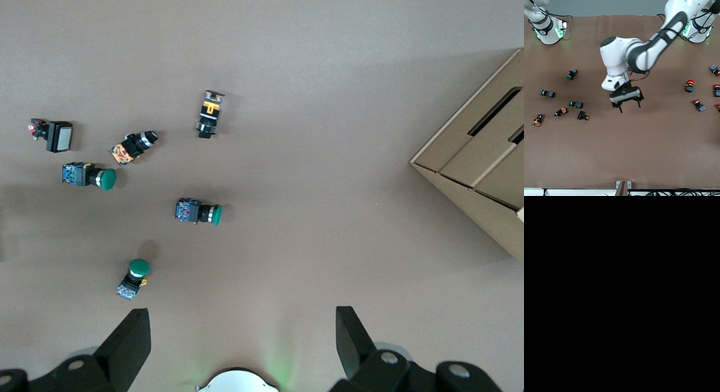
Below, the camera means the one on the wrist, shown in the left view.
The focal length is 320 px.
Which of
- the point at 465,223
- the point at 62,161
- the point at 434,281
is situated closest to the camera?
the point at 62,161

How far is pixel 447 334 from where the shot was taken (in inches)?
27.32

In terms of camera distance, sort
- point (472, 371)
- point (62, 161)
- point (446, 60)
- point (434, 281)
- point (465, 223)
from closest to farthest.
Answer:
point (472, 371) → point (446, 60) → point (62, 161) → point (465, 223) → point (434, 281)

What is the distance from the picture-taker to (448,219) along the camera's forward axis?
0.606 m

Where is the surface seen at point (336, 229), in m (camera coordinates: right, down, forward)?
(0.139, 0.063, 0.609)

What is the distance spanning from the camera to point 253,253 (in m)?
0.623

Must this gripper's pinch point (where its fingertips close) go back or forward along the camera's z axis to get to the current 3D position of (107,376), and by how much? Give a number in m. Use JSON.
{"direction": "back", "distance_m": 0.054}

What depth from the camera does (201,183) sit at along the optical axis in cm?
57.5

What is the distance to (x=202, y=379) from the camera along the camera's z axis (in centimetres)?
72.4

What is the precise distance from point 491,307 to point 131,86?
835mm

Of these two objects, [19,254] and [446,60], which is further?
[19,254]

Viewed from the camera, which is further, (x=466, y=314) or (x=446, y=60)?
(x=466, y=314)

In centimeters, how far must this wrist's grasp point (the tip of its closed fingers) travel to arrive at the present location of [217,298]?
52.0

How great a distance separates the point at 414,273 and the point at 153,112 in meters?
0.589

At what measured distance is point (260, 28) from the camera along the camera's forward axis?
0.495 metres

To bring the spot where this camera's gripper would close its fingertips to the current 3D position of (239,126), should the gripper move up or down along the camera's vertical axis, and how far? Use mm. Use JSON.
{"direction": "up", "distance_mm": 181}

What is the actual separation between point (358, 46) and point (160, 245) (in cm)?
49.8

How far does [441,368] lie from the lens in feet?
0.320

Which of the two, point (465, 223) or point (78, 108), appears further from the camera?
point (465, 223)

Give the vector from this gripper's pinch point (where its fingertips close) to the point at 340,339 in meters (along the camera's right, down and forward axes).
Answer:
(0.044, 0.003, -0.026)

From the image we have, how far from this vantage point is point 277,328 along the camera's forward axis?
2.234 ft

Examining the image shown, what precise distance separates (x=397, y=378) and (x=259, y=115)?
487 millimetres

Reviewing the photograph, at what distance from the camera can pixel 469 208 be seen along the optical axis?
20.27 inches

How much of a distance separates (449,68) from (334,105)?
197mm

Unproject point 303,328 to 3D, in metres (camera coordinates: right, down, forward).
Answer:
(0.085, 0.285, 0.683)

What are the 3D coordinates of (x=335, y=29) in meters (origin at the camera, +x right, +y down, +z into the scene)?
(0.113, -0.266, 0.497)

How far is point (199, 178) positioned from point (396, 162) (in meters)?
0.356
